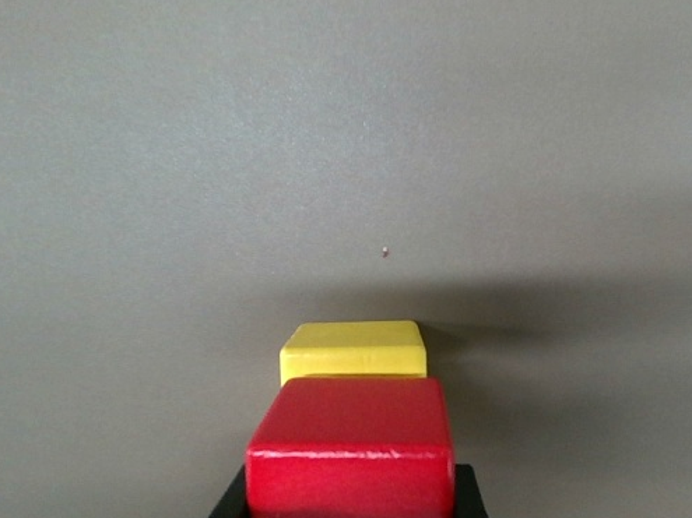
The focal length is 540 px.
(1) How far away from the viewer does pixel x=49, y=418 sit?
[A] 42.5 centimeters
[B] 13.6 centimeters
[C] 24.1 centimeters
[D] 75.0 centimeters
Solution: [C] 24.1 centimeters
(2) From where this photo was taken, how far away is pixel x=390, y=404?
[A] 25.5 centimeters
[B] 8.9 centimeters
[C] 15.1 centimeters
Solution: [C] 15.1 centimeters
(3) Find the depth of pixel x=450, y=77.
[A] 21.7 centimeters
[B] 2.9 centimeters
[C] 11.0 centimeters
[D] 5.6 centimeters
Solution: [A] 21.7 centimeters
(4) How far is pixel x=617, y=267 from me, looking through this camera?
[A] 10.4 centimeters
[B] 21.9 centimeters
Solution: [B] 21.9 centimeters
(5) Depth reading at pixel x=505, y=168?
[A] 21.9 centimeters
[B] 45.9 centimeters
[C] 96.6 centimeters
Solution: [A] 21.9 centimeters
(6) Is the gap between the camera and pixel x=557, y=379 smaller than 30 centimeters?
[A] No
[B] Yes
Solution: [B] Yes
